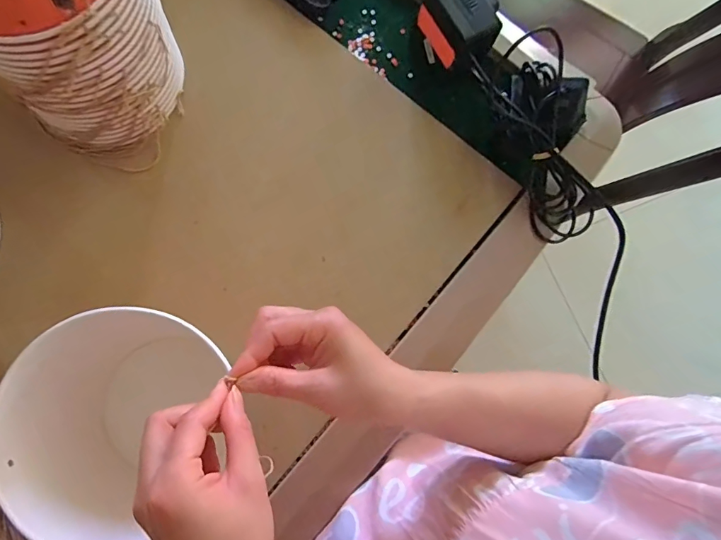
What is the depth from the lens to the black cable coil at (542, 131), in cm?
41.4
